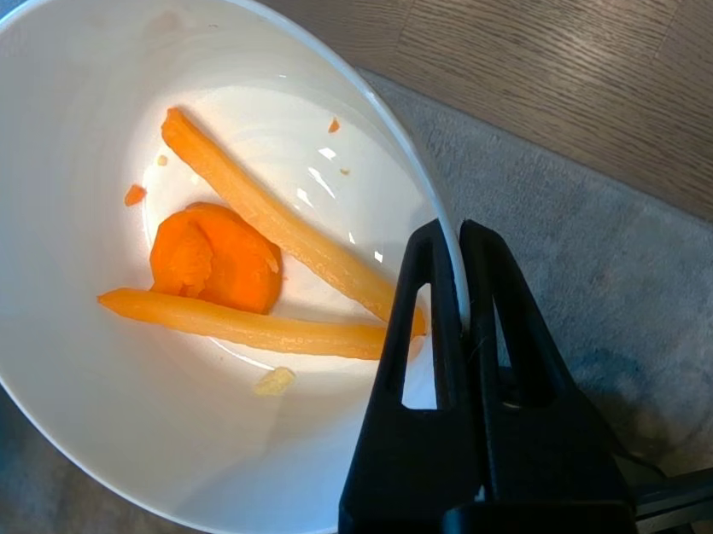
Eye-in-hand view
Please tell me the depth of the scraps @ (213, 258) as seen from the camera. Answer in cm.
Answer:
14.6
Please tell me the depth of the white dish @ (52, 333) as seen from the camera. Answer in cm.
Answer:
13.8
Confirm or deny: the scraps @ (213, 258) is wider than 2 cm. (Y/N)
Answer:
Y
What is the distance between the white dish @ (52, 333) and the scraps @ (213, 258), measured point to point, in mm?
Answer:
43
